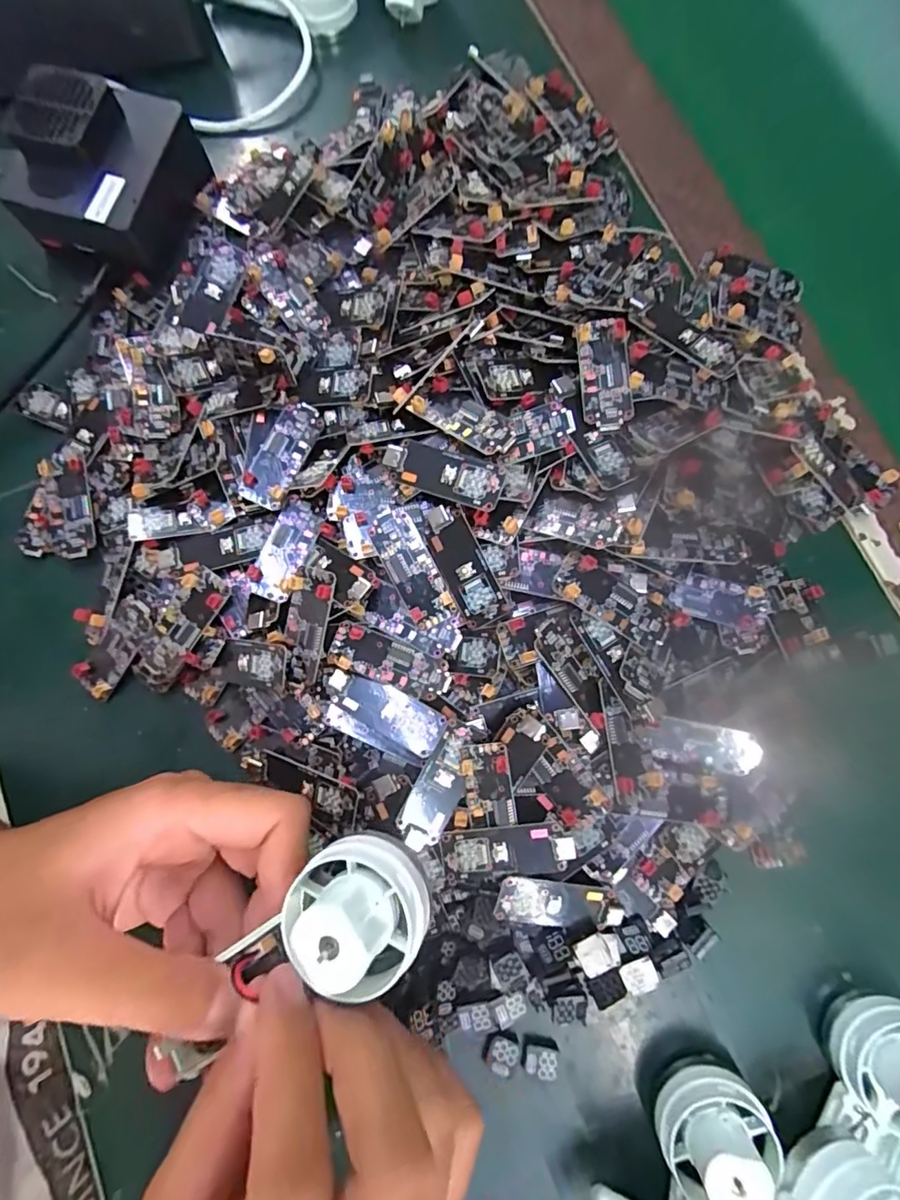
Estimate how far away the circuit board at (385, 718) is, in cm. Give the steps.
Edges: (326, 687), (438, 744)
Actual size ~ 5.2 cm
Apparent size = sqrt((438 - 326)**2 + (744 - 687)**2) = 126 px
Focal length ~ 540 px
Depth = focal length * actual size / apparent size = 540 * 5.2 / 126 = 22.3 cm
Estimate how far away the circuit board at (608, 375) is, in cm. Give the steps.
Edges: (599, 318), (611, 431)
Actual size ~ 4.6 cm
Apparent size = sqrt((611 - 599)**2 + (431 - 318)**2) = 114 px
Depth = focal length * actual size / apparent size = 540 * 4.6 / 114 = 21.8 cm
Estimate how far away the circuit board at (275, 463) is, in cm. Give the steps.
Edges: (308, 405), (252, 503)
Actual size ~ 5.0 cm
Apparent size = sqrt((308 - 252)**2 + (503 - 405)**2) = 113 px
Depth = focal length * actual size / apparent size = 540 * 5.0 / 113 = 23.9 cm
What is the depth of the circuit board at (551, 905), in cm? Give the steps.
Edges: (497, 899), (608, 911)
Actual size ~ 4.4 cm
Apparent size = sqrt((608 - 497)**2 + (911 - 899)**2) = 112 px
Depth = focal length * actual size / apparent size = 540 * 4.4 / 112 = 21.2 cm
